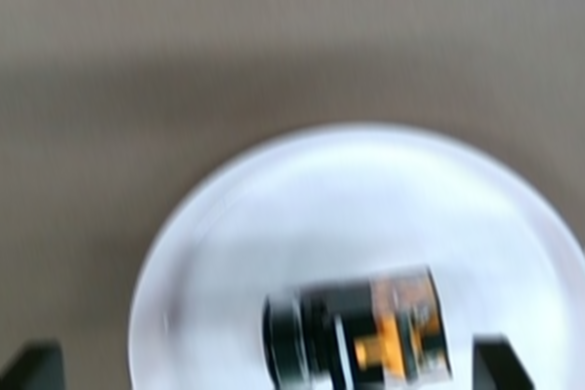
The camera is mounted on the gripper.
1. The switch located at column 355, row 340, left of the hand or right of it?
Right
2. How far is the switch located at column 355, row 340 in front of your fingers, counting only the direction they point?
Roughly 3.2 in
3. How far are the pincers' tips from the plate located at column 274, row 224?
Roughly 4.4 in
